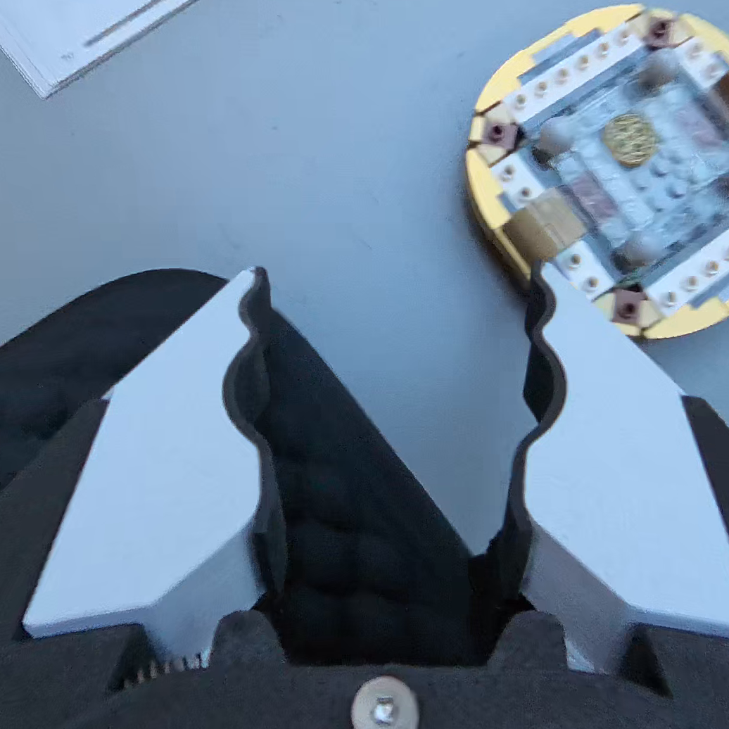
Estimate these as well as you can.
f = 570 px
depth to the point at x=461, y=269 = 174 millimeters
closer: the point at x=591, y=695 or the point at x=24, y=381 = the point at x=591, y=695
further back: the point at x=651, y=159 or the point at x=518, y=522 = the point at x=651, y=159
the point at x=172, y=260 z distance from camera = 176 millimeters
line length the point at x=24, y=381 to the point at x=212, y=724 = 129 millimeters
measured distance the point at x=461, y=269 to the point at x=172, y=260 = 89 millimeters
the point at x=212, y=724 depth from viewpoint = 54 millimeters
